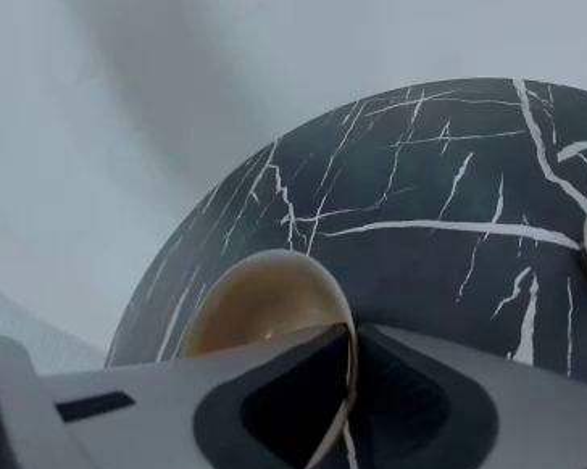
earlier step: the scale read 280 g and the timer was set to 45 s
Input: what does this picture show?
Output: a gripper with a shiny gold rounded object at its jaws, over a round black surface with white marble-style veins.
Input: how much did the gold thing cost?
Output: i can't tell its price from the photo.
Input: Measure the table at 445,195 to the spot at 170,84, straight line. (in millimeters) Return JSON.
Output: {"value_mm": 457}
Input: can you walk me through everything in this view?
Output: a grey gripper with dark jaws comes in from the bottom, with a shiny gold-coloured rounded object at its jaws. behind it is a round black surface with white marble-like veins, and the edge of something else just shows at the right. the background around it is a plain pale grey.
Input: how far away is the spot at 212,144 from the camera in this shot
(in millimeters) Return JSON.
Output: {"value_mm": 453}
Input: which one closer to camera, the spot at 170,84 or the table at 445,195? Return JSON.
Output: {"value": "table at 445,195"}
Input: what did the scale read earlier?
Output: 280 g
